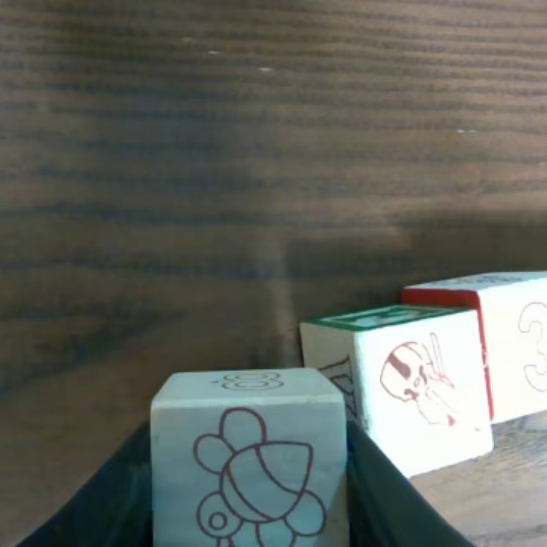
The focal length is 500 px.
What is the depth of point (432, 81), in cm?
13.8
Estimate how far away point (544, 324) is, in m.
0.110
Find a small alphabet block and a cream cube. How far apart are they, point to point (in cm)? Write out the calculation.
Small alphabet block: pixel (249, 424), depth ≈ 7.8 cm
Cream cube: pixel (526, 303), depth ≈ 10.9 cm
Difference in the image plane ≈ 6.4 cm
Depth difference = 10.9 − 7.8 = 3.1 cm
Distance = √(difference in the image plane² + depth difference²) = √(6.4² + 3.1²) = 7.1 cm
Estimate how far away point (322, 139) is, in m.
0.128
